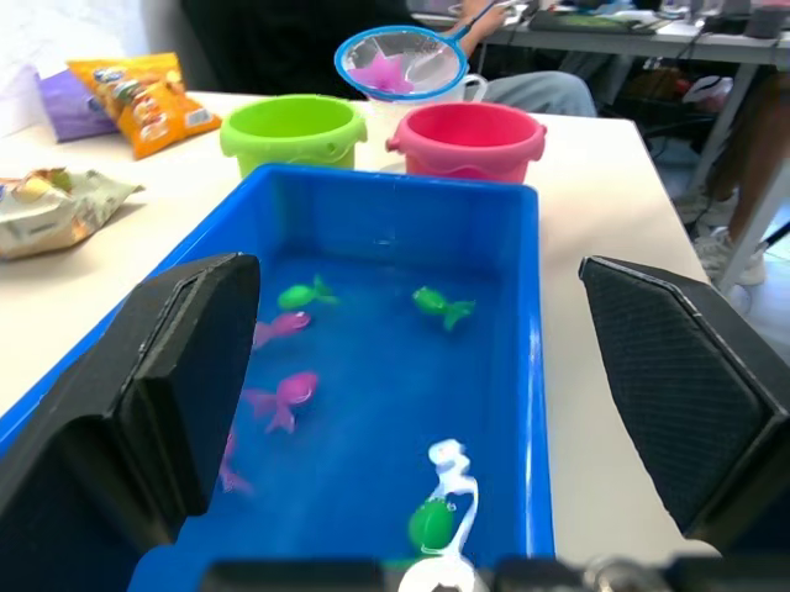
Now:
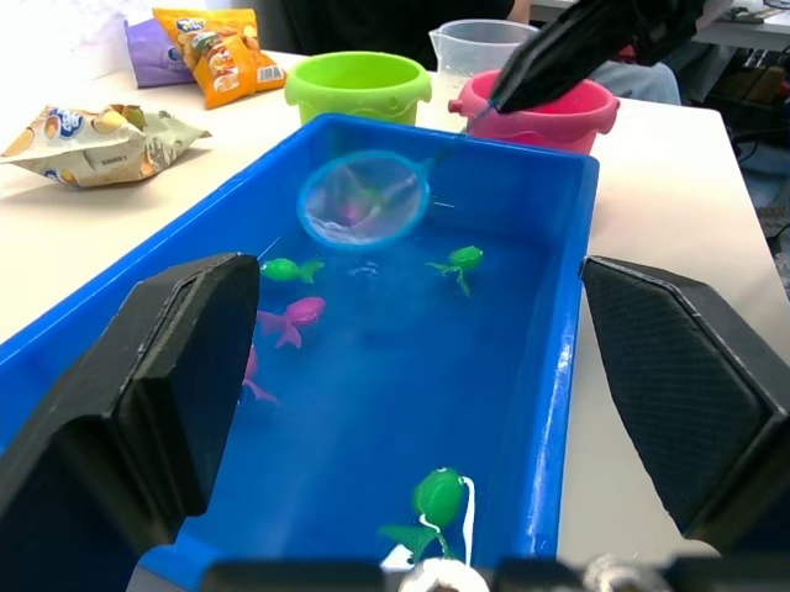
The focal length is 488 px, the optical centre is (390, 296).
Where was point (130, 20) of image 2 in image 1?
[41, 72]
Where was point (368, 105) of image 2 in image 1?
[307, 152]
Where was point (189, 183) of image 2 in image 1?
[127, 242]
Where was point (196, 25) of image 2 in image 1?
[115, 74]
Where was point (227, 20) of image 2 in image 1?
[148, 66]
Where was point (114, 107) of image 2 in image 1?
[37, 173]
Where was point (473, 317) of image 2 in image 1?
[436, 355]
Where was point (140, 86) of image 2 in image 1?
[59, 141]
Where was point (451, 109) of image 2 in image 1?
[388, 148]
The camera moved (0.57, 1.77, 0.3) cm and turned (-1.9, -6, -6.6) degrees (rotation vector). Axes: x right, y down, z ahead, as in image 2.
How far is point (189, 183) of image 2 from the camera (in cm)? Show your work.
Same point in image 1: (127, 242)
Lens distortion: small
Corrected for the turn = (127, 242) rotated by (1.9, 6, 6.6) degrees = (197, 203)
Disparity in y = 203 - 183 = 20 px
Pixels from centre = 203 - 296 = -93 px
Depth = (focal length · move down - pixels from centre · move ahead) / disparity = (488 · 1.77 - (-93) · 0.3) / 20 = (863.76 - (-27.9)) / 20 = 891.66 / 20 = 44.6 cm
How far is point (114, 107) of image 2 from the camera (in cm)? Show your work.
Same point in image 1: (37, 173)
Lens distortion: small
Corrected for the turn = (37, 173) rotated by (1.9, 6, 6.6) degrees = (123, 129)
Disparity in y = 129 - 107 = 22 px
Pixels from centre = 129 - 296 = -167 px
Depth = (focal length · move down - pixels from centre · move ahead) / disparity = (488 · 1.77 - (-167) · 0.3) / 22 = (863.76 - (-50.1)) / 22 = 913.86 / 22 = 41.5 cm
